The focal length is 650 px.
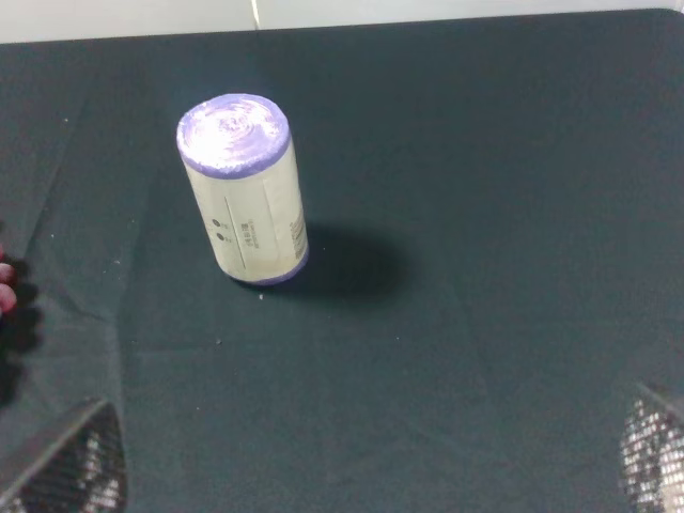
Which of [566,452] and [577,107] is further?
[577,107]

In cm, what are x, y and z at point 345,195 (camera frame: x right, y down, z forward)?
(0.1, -4.9, 50.8)

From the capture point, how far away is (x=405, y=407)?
0.391 meters

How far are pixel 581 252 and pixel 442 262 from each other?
98mm

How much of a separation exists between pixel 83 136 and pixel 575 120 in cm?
41.9

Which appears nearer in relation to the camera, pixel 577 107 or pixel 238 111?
pixel 238 111

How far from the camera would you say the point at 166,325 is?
1.428 ft

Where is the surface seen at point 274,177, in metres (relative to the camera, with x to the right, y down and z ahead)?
(-0.040, -0.046, 0.375)

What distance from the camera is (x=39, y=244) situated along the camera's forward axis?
19.07 inches

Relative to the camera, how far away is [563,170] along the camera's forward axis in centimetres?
51.8

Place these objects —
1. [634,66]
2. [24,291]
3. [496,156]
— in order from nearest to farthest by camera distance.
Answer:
[24,291]
[496,156]
[634,66]

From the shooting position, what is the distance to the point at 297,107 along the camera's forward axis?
58.0 cm

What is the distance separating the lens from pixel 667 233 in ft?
1.550

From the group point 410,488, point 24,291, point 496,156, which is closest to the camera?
point 410,488

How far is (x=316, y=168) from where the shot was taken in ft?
1.733

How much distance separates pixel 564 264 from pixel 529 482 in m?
0.162

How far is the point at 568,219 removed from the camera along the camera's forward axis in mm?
483

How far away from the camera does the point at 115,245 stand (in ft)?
1.579

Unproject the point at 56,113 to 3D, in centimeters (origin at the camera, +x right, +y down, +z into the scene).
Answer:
(-25.6, -12.8, 58.3)

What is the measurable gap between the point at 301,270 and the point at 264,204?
0.287 ft

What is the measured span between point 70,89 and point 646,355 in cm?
52.9

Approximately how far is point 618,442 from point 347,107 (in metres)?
0.349
